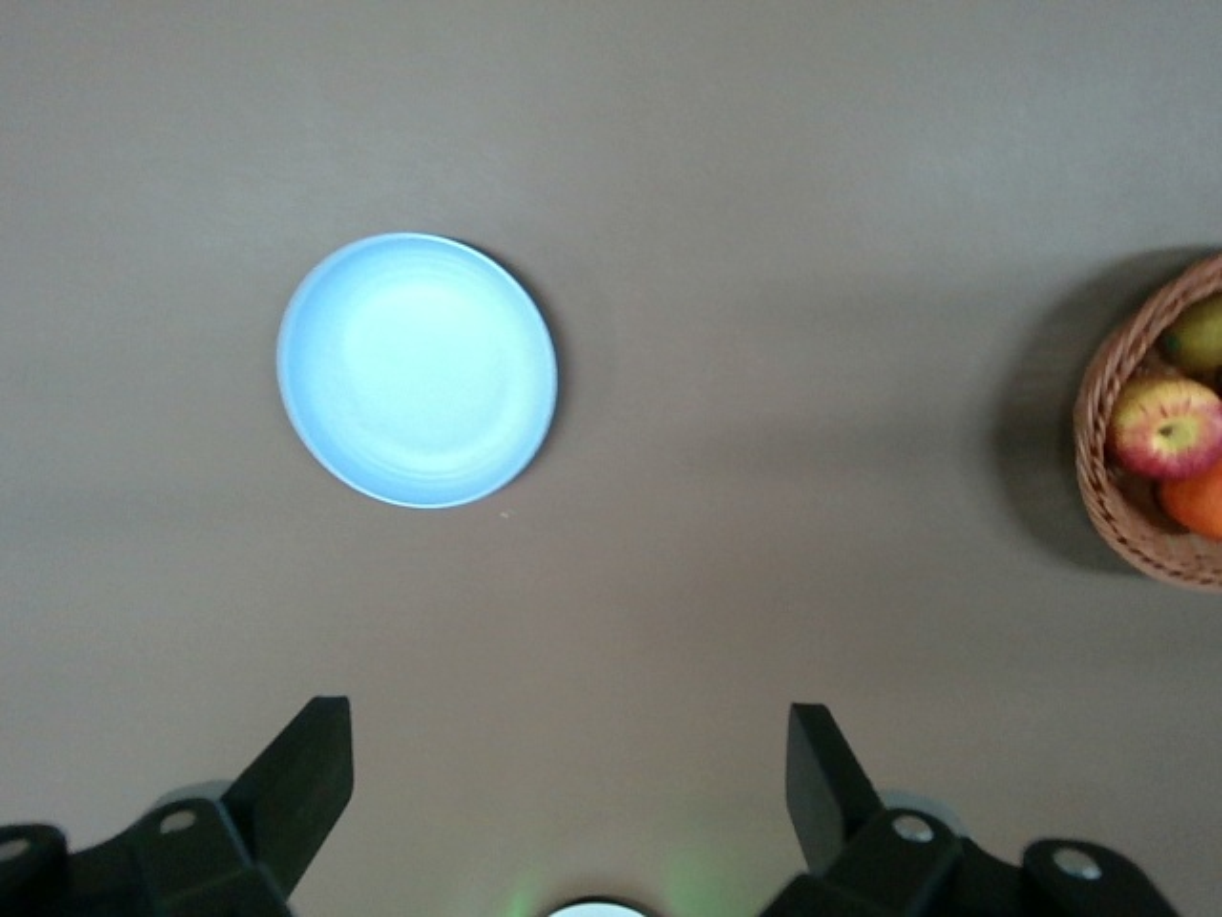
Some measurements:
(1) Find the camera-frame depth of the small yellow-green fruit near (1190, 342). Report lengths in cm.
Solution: 48.1 cm
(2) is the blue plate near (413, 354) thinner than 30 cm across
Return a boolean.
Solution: True
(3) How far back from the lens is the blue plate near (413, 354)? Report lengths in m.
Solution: 0.546 m
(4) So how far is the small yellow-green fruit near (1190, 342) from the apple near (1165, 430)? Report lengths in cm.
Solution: 6.0 cm
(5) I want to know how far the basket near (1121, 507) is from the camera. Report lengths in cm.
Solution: 52.9 cm
